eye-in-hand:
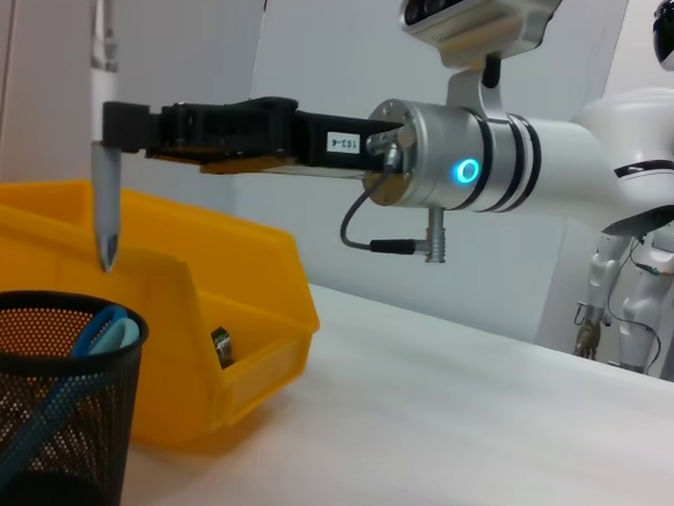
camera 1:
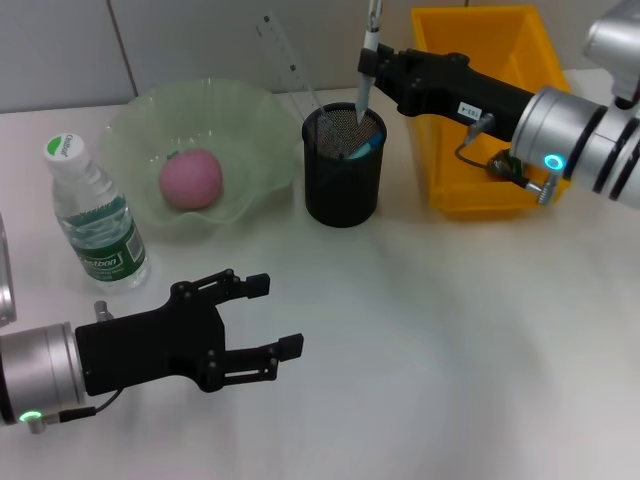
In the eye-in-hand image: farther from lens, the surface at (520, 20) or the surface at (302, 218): surface at (302, 218)
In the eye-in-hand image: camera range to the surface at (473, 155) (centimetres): 34.3
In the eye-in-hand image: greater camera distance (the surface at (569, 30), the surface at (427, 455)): surface at (569, 30)
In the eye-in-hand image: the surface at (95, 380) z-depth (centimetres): 28.4
